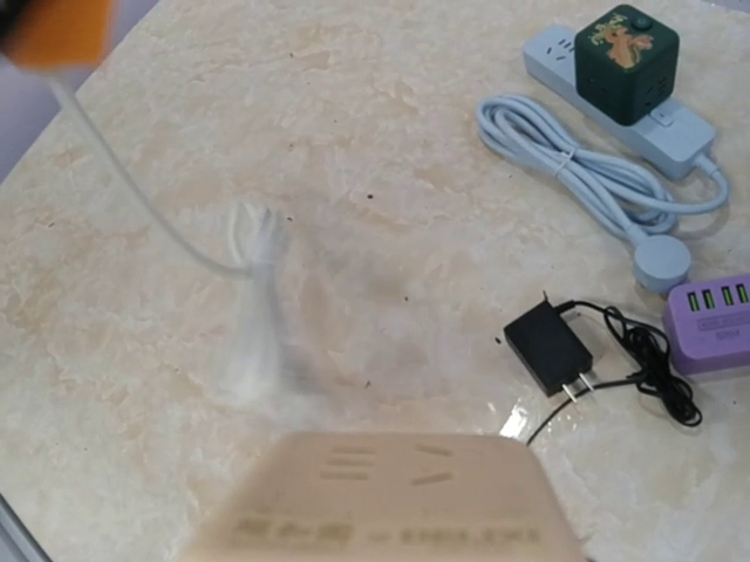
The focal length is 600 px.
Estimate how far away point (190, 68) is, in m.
0.650
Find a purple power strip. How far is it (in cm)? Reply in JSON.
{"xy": [707, 315], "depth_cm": 33.0}
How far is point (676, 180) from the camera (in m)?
0.407
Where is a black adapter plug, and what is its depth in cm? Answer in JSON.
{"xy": [545, 344], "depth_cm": 36.0}
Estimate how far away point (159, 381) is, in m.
0.467
